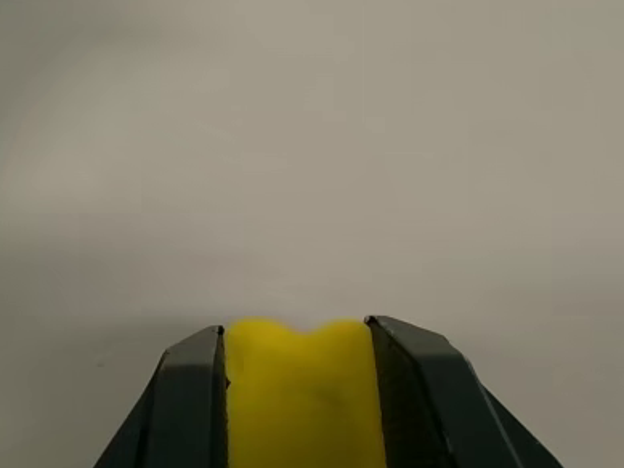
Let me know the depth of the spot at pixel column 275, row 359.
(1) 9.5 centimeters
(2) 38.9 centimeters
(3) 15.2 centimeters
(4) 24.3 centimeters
1
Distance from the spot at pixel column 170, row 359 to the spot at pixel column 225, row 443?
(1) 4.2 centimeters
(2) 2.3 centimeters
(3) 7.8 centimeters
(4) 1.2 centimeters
4
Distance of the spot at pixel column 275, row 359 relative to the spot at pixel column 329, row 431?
1.4 centimeters.
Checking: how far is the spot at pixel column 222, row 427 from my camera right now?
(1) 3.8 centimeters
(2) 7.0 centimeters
2
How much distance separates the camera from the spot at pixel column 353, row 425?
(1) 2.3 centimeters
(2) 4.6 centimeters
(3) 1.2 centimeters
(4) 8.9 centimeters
4
